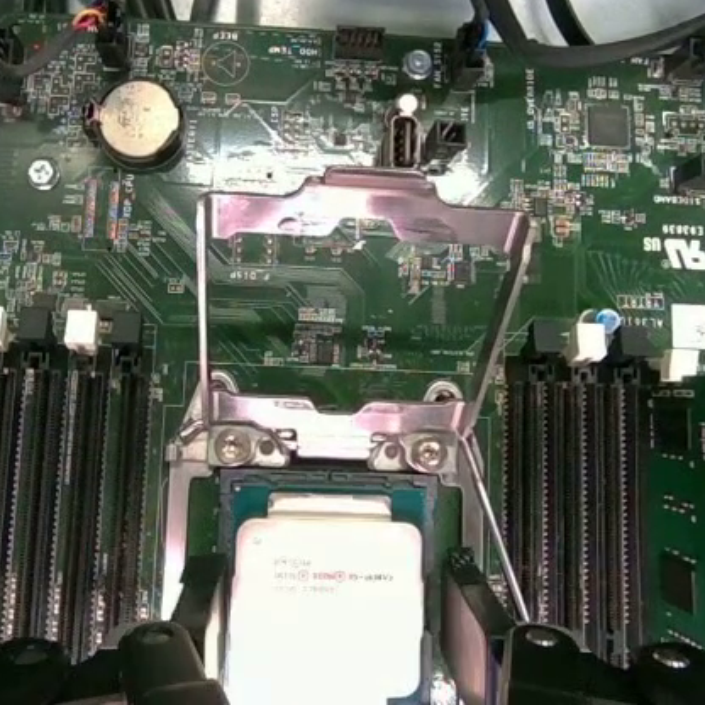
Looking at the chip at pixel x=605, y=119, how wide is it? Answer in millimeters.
12

